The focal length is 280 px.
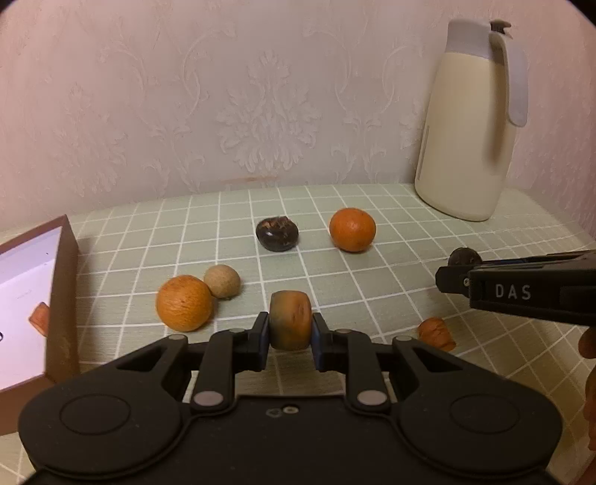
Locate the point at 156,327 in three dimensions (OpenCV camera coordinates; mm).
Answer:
(-100, 55, 182)

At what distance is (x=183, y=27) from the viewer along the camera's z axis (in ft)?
0.775

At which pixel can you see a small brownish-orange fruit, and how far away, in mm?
(289, 325), 135 mm

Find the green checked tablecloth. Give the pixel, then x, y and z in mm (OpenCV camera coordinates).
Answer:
(373, 299), at (64, 36, 212)

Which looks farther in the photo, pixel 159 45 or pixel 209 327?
pixel 159 45

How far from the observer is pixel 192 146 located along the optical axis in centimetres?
33.5

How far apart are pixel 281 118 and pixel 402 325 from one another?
293 millimetres

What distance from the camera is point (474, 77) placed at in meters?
0.220

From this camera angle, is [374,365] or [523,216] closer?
[374,365]

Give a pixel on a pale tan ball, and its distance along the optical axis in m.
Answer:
[222, 286], 0.194 m

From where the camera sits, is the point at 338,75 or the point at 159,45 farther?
the point at 338,75

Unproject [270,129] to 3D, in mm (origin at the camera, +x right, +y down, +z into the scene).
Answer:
(-29, -166, 344)

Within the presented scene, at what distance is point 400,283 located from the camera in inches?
8.95

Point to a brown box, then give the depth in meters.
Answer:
(63, 299), 0.163 meters

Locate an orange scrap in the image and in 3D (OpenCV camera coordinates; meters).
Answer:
(437, 333), at (0.096, 0.053, 0.162)

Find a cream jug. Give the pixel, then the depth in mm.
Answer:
(469, 123), 252 mm

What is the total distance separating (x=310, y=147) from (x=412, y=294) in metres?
0.251

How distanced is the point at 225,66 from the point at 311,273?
0.896ft

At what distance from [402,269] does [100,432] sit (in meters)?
0.248

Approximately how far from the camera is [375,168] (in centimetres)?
40.6

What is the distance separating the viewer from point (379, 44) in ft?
0.951

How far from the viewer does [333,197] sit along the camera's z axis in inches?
13.79

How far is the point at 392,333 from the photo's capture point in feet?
0.604
